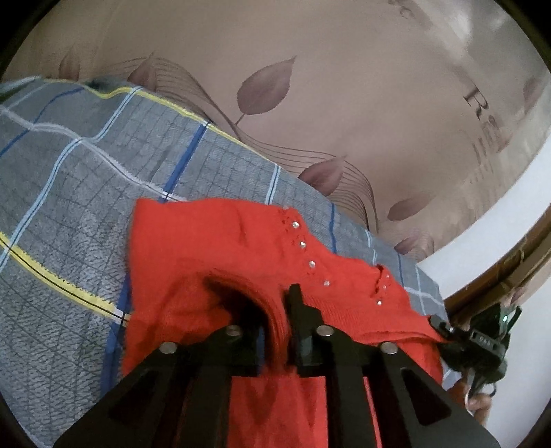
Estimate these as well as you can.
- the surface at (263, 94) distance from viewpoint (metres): 0.22
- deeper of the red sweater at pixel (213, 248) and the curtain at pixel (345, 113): curtain
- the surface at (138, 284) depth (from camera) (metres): 0.10
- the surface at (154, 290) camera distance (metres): 0.10
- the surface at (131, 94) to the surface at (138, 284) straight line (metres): 0.22
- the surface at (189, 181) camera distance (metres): 0.18
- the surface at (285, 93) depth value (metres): 0.21
